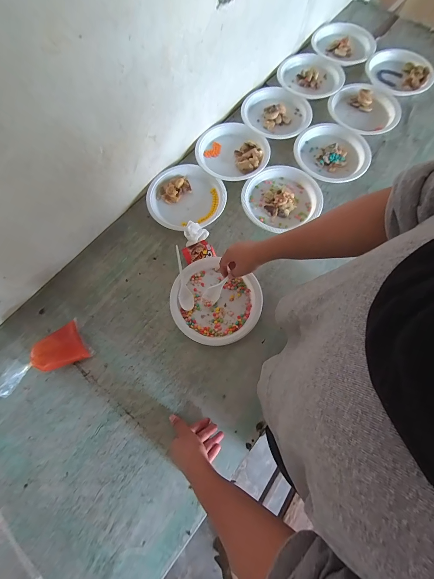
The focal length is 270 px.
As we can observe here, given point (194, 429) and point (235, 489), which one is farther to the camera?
point (194, 429)

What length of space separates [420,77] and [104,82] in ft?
3.204

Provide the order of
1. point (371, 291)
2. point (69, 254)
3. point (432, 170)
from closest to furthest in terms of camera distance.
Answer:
point (371, 291) < point (432, 170) < point (69, 254)

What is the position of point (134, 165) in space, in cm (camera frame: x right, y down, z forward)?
(-19.7, -29.4, 63.4)

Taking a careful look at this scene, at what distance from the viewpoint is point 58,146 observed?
0.466 meters

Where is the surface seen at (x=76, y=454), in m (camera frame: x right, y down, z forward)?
(-0.279, 0.326, 0.528)

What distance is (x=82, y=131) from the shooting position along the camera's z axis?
0.478 meters

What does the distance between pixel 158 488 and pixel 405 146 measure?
107.4 cm

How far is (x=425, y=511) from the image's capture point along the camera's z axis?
14.0cm

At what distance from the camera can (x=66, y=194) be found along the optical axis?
1.758ft

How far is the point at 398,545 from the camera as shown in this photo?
150 mm

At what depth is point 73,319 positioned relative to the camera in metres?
0.612

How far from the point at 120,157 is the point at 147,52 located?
0.193 m

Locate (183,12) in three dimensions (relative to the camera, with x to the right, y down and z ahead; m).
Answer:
(-0.061, -0.504, 0.485)

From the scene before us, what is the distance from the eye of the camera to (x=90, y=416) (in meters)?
0.548

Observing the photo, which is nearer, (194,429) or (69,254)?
(194,429)

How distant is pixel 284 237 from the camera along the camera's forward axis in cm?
45.0

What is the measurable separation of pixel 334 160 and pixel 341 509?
795 millimetres

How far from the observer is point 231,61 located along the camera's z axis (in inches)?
26.32

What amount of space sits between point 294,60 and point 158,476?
1218mm

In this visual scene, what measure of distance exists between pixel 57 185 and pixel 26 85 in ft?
0.532

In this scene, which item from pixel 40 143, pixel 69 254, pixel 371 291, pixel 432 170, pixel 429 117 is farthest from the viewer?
pixel 429 117
